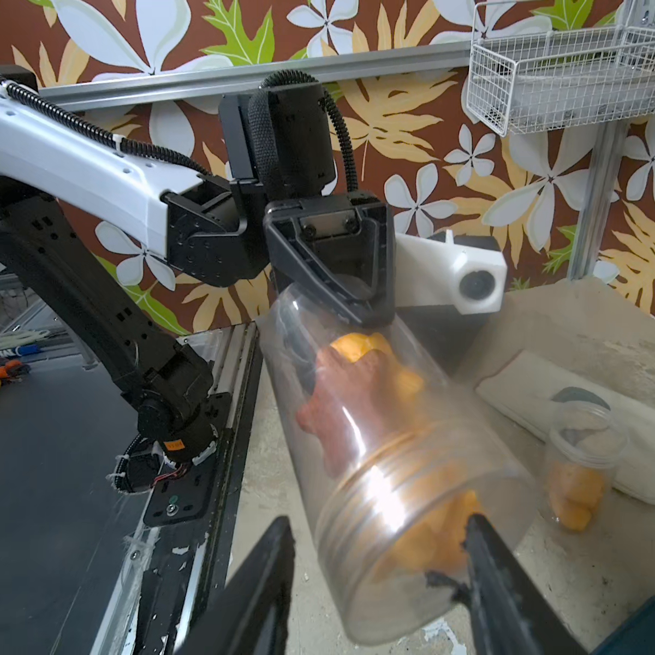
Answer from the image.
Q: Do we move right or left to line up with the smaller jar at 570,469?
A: Right
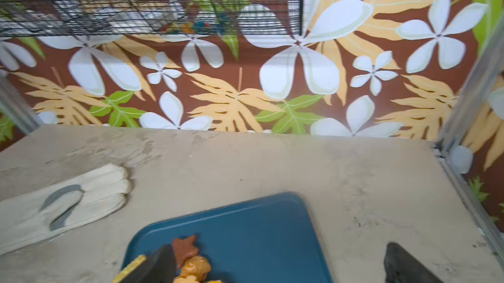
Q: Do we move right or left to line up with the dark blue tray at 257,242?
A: Left
